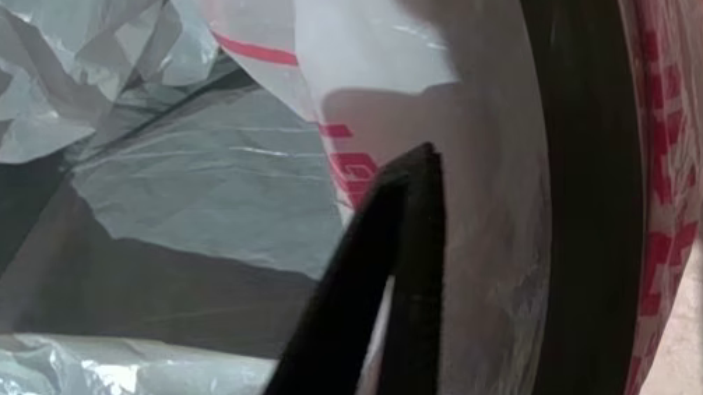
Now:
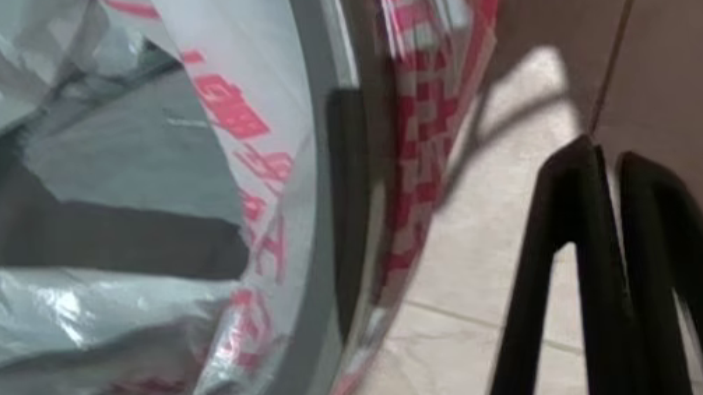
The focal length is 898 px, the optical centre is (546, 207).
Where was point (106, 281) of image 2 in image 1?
[174, 358]
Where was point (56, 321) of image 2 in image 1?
out of view
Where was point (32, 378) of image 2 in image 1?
out of view
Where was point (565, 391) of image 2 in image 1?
out of view
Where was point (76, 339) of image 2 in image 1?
out of view
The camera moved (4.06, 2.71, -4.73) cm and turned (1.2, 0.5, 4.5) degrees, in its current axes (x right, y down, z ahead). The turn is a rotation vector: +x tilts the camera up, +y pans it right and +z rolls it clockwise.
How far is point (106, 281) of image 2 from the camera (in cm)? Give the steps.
In image 1: (174, 358)
Lens distortion: small
Corrected for the turn = (174, 358) rotated by (-1.2, -0.5, -4.5) degrees = (177, 407)
Shift in y = 407 - 281 = 126 px
Pixels from centre = 407 - 207 = 200 px
Depth = (focal length * move down - pixels from centre * move ahead) / shift = (898 * 2.71 - 200 * (-4.73)) / 126 = (2433.58 - (-946)) / 126 = 3379.58 / 126 = 26.8 cm
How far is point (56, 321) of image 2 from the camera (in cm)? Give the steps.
In image 1: out of view, so can't triangulate
Depth by eye: about 26.2 cm
